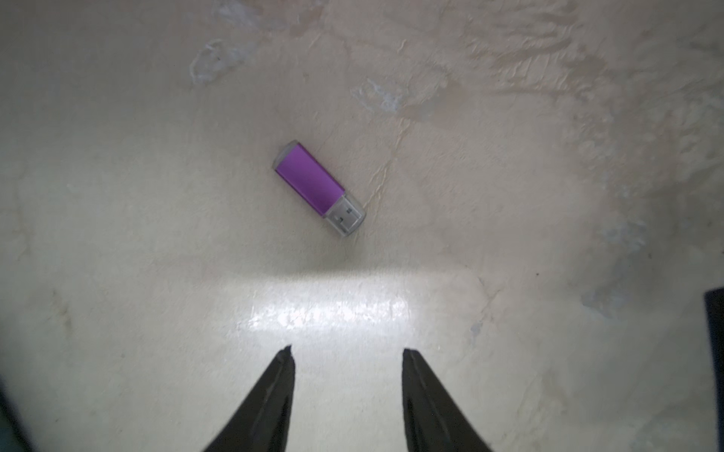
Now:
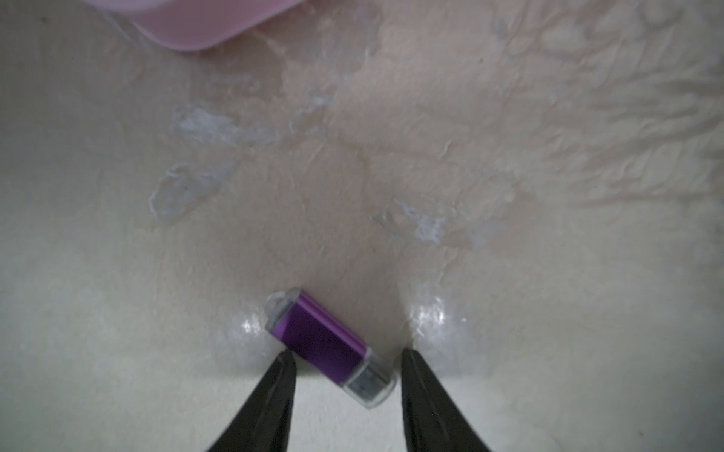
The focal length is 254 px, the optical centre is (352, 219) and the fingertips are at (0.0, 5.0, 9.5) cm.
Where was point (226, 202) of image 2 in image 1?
[248, 72]
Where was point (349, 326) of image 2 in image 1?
[333, 176]
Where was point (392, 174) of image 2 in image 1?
[366, 60]
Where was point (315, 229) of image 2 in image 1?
[311, 98]
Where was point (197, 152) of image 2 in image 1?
[229, 32]
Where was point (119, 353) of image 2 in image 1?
[152, 194]
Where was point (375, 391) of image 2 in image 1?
[350, 222]
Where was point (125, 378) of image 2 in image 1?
[153, 218]
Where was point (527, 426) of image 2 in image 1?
[459, 267]
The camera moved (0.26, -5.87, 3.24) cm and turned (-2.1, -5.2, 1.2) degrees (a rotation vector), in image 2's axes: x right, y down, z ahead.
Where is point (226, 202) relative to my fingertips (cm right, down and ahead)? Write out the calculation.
In image 1: (248, 72)
Lens distortion: small, but non-square pixels can throw off triangulation
Depth by eye ≈ 8.0 cm
Right of the camera = (x − centre x) × depth / focal length = (226 − 352) × 8.0 / 254 = -4.0 cm
Down from the camera = (y − centre y) × depth / focal length = (202 − 219) × 8.0 / 254 = -0.5 cm
Offset = (right, down, depth) − fingertips = (-4.0, -0.5, 8.0) − (0.0, 5.0, 9.5) = (-4.0, -5.5, -1.5) cm
Would closing now pinch that exact spot? no
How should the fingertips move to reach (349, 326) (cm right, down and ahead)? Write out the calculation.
In image 1: (333, 176)
Lens distortion: small
With the camera's turn undone = (333, 176) rotated by (2.1, 5.2, -1.2) degrees = (355, 167)
Parallax in y = 167 − 326 = -159 px
Pixels from centre = 167 − 219 = -52 px
Depth = (focal length × move down − pixels from centre × move ahead) / parallax = (254 × (-5.87) − (-52) × 3.24) / (-159) = (-1490.98 − (-168.48)) / (-159) = -1322.5 / (-159) = 8.3 cm
Right of the camera ≈ -0.1 cm
Down from the camera ≈ 3.3 cm
Offset = (right, down, depth) − fingertips = (-0.1, 3.3, 8.3) − (0.0, 5.0, 9.5) = (-0.1, -1.7, -1.2) cm
Would closing now pinch that exact spot? no
